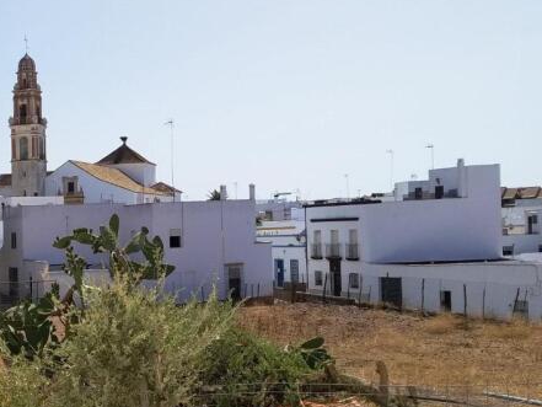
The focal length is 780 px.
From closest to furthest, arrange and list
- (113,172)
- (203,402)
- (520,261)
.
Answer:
(203,402) < (520,261) < (113,172)

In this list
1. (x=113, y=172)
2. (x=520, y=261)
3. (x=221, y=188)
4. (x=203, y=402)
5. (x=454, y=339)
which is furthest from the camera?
(x=113, y=172)

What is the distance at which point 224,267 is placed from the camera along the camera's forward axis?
31710 mm

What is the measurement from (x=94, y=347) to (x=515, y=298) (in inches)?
922

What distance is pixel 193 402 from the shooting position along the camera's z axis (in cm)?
684

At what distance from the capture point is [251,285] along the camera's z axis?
31968mm

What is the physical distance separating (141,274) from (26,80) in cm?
4955

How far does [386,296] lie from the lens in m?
31.7

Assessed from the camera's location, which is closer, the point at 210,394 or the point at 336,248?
the point at 210,394

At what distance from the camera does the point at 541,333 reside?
19.4 metres

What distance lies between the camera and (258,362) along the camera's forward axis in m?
8.39

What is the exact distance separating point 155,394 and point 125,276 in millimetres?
746

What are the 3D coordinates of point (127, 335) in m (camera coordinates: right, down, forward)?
(-0.84, 0.77, 4.55)

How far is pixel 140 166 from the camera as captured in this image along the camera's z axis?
50.1 m

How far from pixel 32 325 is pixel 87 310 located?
2729 mm

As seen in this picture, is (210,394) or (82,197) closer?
(210,394)

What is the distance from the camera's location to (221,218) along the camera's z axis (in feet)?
104

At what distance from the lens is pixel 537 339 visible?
18456 millimetres

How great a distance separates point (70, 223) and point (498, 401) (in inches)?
1014

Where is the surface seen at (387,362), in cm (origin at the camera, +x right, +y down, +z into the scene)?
(233, 316, 1573)

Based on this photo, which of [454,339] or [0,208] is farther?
[0,208]

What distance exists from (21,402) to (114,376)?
1111mm

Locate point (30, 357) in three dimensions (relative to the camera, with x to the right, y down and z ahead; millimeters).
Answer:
(-2242, 1430, 7234)
